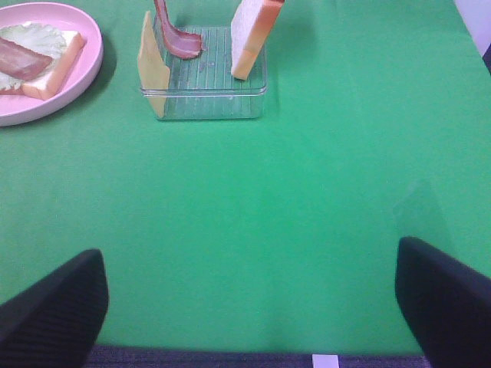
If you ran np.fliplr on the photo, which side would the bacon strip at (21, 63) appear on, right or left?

right

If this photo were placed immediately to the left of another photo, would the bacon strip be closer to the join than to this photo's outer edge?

no

